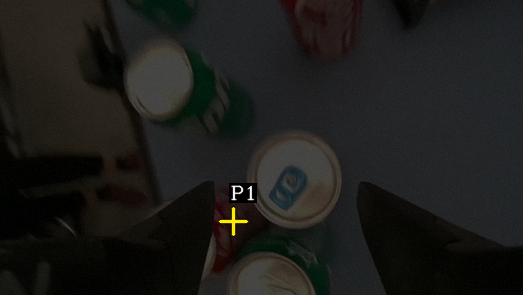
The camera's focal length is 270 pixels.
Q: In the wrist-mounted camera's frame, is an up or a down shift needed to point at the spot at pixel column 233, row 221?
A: Down.
